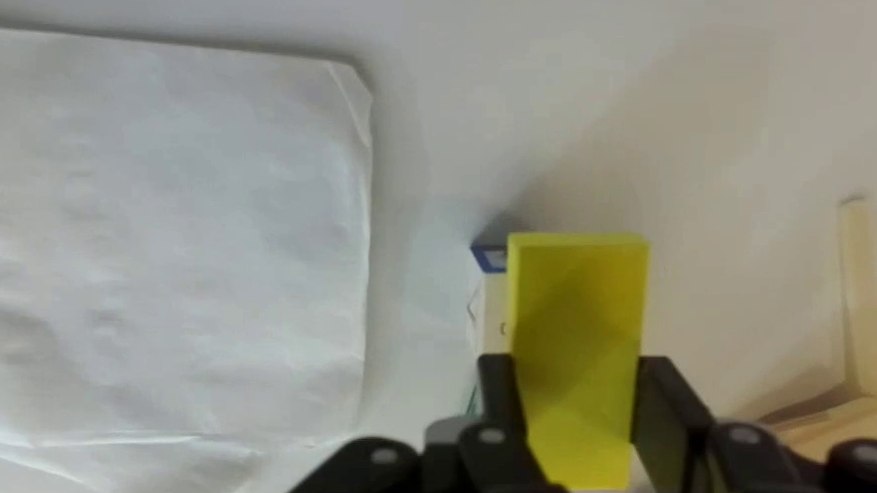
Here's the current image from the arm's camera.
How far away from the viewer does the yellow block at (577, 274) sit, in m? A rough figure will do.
I'd estimate 0.16m.
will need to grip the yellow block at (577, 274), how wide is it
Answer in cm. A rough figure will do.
3cm wide.
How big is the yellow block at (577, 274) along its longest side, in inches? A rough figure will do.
Approximately 2in.
